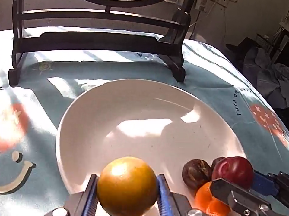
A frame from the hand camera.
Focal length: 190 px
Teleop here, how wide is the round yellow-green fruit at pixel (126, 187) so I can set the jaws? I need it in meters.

0.038 meters

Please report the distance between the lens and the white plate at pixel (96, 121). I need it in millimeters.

247 millimeters

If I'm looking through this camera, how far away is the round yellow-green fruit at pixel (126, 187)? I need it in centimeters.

9.7 centimeters

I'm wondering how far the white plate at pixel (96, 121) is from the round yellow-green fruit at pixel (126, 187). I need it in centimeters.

16.1 centimeters

